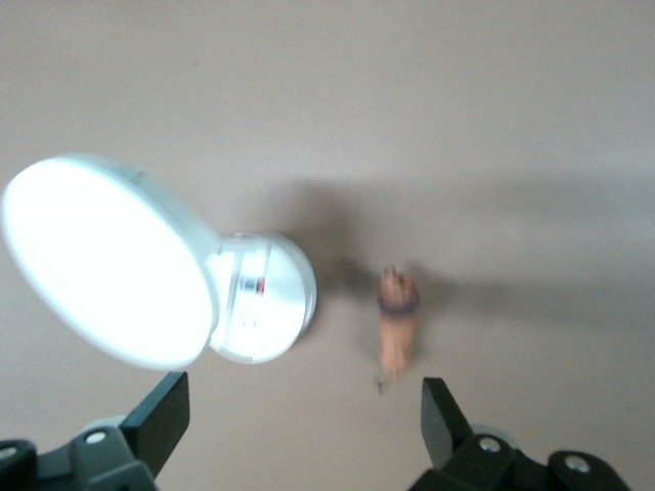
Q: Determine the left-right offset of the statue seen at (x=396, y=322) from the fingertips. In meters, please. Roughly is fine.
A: Right 0.06 meters
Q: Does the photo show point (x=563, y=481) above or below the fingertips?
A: Below
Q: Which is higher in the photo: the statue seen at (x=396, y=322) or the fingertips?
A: The statue seen at (x=396, y=322)
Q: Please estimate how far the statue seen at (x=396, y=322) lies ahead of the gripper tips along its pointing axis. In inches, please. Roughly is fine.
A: 6 inches
